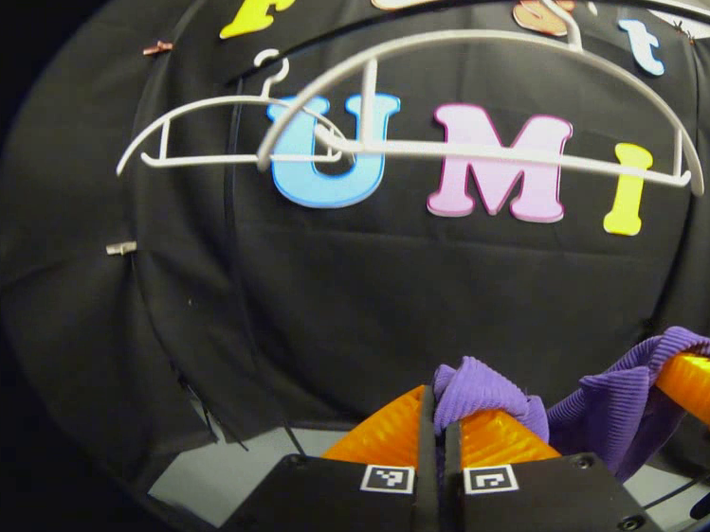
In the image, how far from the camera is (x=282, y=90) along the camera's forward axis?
63.9cm

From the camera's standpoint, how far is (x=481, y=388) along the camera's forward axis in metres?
0.11

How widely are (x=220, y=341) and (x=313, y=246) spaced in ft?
1.75

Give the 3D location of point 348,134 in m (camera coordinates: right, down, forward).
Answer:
(-0.031, -0.341, 0.647)

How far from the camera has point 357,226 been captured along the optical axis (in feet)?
2.37

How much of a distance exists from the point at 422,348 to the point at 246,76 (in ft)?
2.75

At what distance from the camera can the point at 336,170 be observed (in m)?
0.68

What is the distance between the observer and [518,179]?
1.994 ft

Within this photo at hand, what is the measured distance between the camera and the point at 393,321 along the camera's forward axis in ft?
2.64

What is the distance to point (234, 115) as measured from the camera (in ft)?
1.42

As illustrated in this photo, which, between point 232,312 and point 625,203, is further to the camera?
point 232,312

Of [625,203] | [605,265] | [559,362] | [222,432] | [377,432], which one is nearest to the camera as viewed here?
[377,432]

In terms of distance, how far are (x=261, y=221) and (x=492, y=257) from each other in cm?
59.1

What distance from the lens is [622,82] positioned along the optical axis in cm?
44.3

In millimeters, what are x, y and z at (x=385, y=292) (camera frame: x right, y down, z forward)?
(76, 79, 774)

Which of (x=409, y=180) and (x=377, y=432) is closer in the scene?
(x=377, y=432)

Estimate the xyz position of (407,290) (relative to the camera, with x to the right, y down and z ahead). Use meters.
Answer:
(0.131, 0.071, 0.762)

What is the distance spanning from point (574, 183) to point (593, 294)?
1.248ft

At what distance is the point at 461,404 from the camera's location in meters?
0.11

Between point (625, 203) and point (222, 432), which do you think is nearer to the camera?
point (625, 203)

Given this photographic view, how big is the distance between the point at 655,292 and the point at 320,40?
117.1 cm

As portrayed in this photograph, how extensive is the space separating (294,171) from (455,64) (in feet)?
1.62

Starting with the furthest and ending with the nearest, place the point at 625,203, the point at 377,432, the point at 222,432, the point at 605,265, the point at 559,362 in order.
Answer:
1. the point at 222,432
2. the point at 559,362
3. the point at 605,265
4. the point at 625,203
5. the point at 377,432
